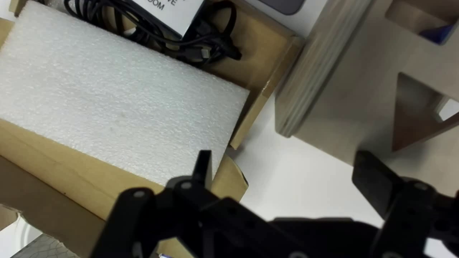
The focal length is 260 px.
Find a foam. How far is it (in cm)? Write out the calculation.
Pixel: (118, 101)
Edge pixels: (89, 155), (136, 44)
Size in the image = √((136 - 89)² + (155 - 44)²) = 121 px
Actual size ≈ 11.0 cm
Depth = focal length · actual size / size in the image = 260 · 11.0 / 121 = 23.6 cm
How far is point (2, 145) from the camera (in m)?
0.249
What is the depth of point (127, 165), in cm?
23.9
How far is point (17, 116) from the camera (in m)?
0.239
